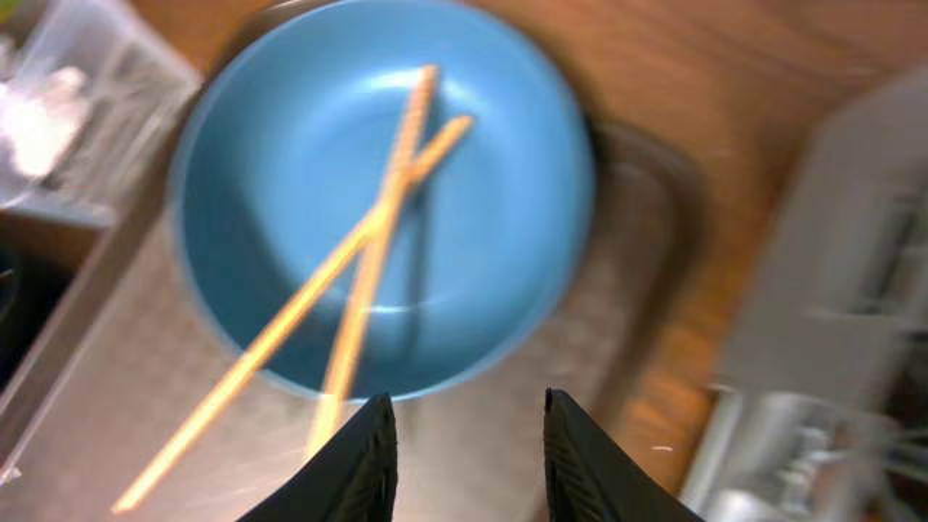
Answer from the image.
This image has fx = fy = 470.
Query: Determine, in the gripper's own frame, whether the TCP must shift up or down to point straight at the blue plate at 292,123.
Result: Up.
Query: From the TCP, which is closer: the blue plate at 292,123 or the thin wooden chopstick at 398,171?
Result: The thin wooden chopstick.
